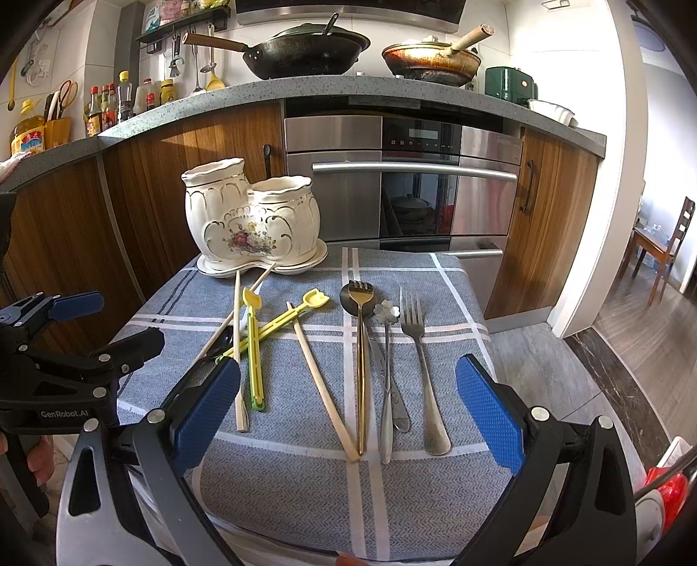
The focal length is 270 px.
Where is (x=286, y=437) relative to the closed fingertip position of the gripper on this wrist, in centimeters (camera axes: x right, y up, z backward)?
(-4.4, -7.4, -3.9)

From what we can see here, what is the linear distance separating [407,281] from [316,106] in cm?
42.7

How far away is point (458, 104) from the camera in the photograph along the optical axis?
43.3cm

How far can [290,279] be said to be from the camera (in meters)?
0.34

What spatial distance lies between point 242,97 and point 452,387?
549 millimetres

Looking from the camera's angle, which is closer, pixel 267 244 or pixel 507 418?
pixel 507 418

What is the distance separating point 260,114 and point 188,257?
371 millimetres

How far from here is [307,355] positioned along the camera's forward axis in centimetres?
23.4

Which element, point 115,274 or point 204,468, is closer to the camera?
point 204,468

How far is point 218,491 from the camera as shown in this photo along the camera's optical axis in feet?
0.41

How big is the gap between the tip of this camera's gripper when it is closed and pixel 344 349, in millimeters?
117

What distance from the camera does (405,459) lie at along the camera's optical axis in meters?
0.15

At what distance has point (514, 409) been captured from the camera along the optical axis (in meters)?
0.07

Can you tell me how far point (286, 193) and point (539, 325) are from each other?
114.9cm

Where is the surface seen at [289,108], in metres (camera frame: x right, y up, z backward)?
(-0.115, 0.361, -0.454)

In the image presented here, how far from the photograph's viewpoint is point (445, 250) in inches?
26.00

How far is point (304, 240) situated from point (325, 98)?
16.34 inches

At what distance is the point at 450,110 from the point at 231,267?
2.019 ft

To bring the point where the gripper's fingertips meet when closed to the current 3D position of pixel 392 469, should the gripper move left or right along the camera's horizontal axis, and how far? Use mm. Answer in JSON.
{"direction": "right", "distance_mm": 30}

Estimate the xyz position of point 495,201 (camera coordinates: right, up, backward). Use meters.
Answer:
(0.390, 0.218, -0.598)

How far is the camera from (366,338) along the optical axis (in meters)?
0.25

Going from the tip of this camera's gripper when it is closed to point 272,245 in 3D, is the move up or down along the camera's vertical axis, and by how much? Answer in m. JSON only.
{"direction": "up", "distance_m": 0.083}

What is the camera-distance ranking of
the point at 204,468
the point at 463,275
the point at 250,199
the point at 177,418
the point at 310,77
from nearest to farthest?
the point at 177,418 < the point at 204,468 < the point at 250,199 < the point at 463,275 < the point at 310,77

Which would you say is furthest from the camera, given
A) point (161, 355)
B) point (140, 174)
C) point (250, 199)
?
point (140, 174)

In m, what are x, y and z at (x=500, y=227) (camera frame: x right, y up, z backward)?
(0.428, 0.160, -0.642)

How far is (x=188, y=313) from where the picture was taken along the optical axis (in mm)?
285

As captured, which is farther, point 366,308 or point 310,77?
point 310,77
